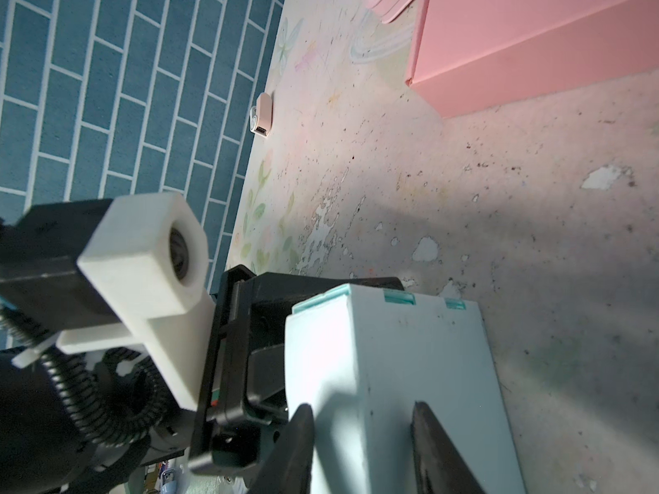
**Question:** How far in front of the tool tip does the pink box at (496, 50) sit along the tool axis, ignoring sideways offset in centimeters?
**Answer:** ~10.1 centimetres.

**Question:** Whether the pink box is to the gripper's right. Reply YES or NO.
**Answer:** YES.

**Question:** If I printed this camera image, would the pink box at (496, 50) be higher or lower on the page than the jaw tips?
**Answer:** Higher.

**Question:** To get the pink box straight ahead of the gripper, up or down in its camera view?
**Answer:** Up.

